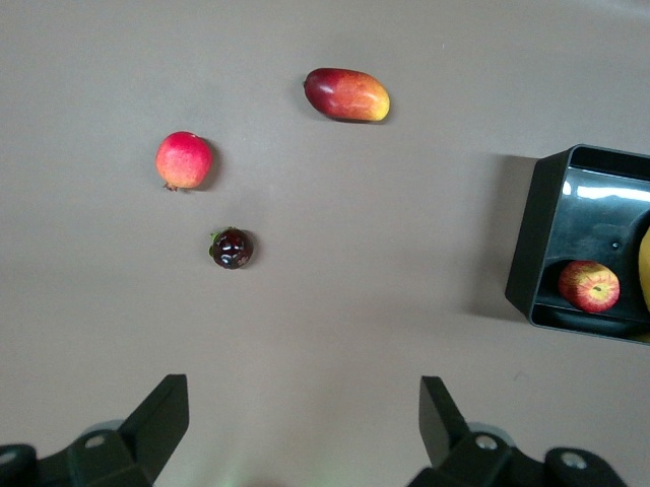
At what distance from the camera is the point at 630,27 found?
55.6 cm

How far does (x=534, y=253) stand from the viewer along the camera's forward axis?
54.1cm

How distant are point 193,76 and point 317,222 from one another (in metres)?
0.284

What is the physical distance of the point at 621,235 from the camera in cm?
60.4

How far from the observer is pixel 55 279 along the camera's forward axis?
63.2 centimetres

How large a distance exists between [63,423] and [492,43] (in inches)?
36.27

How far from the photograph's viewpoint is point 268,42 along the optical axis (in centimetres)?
56.9

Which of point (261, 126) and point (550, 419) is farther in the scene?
point (550, 419)

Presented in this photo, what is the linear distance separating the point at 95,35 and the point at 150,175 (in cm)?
21.4

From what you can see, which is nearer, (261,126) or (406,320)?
(261,126)

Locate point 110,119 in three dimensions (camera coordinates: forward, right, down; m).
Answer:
(0.591, -0.330, -0.195)

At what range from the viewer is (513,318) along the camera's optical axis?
627 millimetres

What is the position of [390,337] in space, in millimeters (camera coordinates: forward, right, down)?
(634, 100, 144)

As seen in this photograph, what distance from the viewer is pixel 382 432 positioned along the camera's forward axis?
0.660 m

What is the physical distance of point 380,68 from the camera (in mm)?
571

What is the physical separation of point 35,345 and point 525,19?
917 millimetres

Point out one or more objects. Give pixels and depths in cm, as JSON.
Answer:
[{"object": "apple", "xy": [589, 286], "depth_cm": 55.0}, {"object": "box", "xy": [528, 254], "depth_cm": 55.9}]
